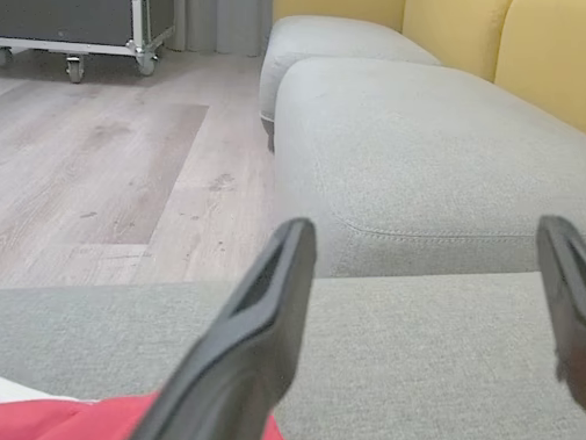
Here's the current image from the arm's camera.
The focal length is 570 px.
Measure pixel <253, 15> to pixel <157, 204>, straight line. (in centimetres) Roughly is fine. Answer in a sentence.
The real-world distance between pixel <253, 15> and pixel <157, 204> is approximately 231 cm.

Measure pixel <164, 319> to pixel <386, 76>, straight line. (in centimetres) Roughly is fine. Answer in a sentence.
The real-world distance between pixel <164, 319> and pixel <386, 76> is approximately 96 cm.

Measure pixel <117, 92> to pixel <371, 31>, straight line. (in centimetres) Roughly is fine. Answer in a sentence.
The real-world distance between pixel <117, 92> and pixel <371, 31> is approximately 103 cm.

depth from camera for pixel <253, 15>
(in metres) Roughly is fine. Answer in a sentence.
The depth of pixel <253, 15> is 3.42 m.

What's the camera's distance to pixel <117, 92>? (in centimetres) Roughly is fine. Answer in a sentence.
Pixel <117, 92> sits 241 cm from the camera.

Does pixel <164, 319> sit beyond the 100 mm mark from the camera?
Yep.

